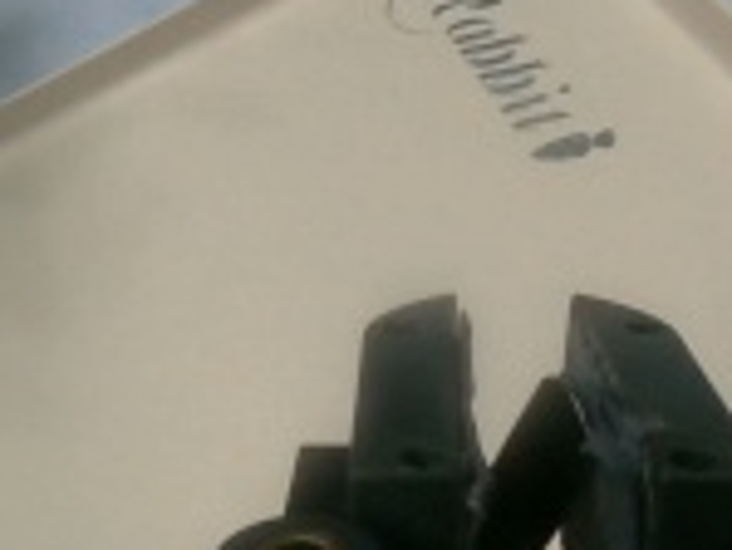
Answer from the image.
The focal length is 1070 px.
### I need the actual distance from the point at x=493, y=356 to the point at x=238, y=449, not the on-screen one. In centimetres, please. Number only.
6

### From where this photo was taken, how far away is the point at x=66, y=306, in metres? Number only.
0.29

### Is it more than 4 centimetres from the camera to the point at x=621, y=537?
Yes

